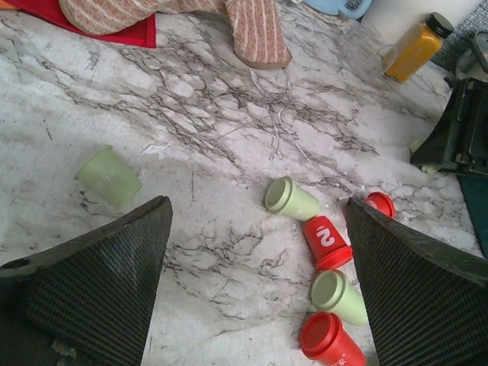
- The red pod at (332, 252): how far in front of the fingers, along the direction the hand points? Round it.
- 4 cm.
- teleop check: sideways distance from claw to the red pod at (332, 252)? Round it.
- 6 cm right.
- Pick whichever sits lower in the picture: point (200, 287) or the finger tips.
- Point (200, 287).
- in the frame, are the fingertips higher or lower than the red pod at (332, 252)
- Higher.
